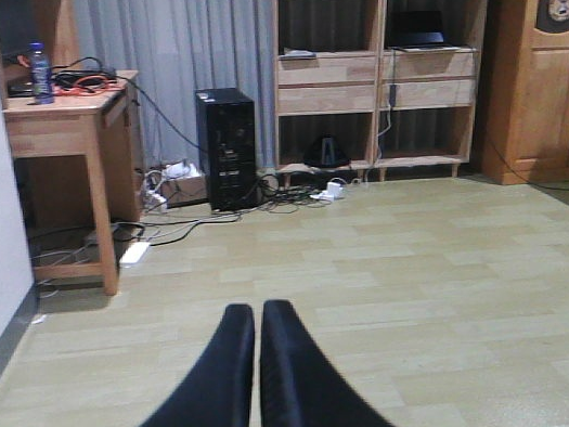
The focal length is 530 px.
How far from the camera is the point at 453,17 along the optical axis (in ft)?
10.925

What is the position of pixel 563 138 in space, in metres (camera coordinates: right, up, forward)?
(1.581, 0.430, 3.163)

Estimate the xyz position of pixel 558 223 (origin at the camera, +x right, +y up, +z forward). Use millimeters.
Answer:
(1305, -48, 2658)

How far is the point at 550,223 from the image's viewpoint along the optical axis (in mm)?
2660

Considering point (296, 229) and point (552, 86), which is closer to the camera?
point (296, 229)

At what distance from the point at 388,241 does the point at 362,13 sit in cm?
153.9

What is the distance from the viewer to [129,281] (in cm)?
215.1

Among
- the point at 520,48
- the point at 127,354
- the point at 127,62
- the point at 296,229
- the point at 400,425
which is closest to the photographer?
the point at 400,425

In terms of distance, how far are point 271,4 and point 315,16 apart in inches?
15.65

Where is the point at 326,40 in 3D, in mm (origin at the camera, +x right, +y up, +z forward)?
(257, 1056, 3288)

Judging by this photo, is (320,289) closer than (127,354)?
No

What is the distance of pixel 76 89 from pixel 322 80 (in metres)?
1.446

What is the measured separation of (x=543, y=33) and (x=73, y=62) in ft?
8.202

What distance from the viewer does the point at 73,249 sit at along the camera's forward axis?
95.69 inches

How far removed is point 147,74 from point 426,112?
176.4cm

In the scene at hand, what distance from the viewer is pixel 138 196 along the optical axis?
2780 millimetres

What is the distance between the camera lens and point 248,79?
11.040ft

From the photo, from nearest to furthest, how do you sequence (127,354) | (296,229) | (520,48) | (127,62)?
(127,354) → (296,229) → (520,48) → (127,62)

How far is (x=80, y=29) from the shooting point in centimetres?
314.5

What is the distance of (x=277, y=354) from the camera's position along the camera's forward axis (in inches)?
3.65

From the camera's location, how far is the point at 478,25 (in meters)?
3.083

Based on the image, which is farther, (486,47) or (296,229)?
(486,47)

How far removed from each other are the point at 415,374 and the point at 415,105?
192.4 centimetres
